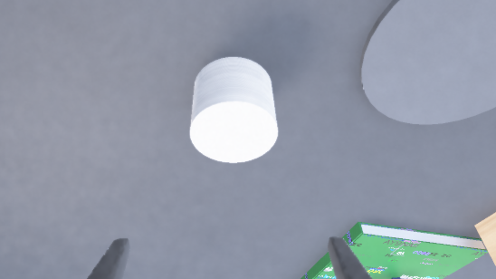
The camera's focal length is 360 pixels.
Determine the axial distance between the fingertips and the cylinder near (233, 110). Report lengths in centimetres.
6.5 centimetres
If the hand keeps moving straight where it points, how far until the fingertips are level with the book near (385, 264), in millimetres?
147 millimetres
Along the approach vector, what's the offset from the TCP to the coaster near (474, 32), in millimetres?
89 millimetres
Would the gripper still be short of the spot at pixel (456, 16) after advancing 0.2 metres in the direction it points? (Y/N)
N
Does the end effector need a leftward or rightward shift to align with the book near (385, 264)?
right
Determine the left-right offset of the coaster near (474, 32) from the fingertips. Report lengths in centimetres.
11.7 centimetres to the right
